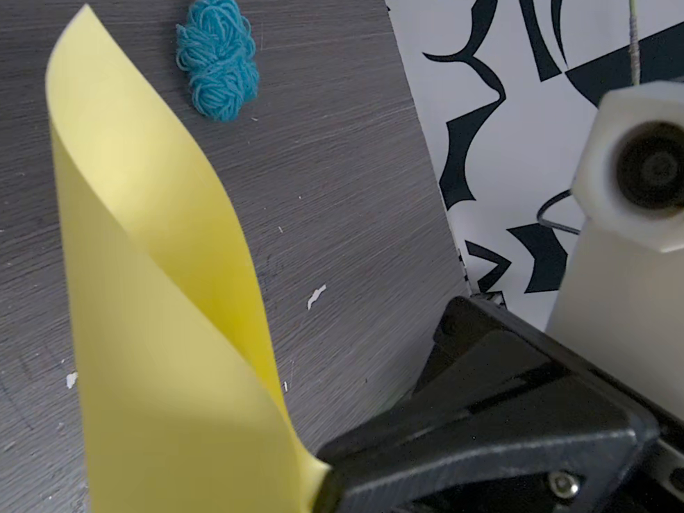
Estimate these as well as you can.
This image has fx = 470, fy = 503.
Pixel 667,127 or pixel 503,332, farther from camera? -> Pixel 503,332
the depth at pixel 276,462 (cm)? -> 8.9 cm
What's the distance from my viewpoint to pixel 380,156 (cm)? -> 58.4 cm
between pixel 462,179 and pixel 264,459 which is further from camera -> Pixel 462,179
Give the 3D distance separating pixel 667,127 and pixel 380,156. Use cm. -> 47.1 cm
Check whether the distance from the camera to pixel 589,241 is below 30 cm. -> Yep
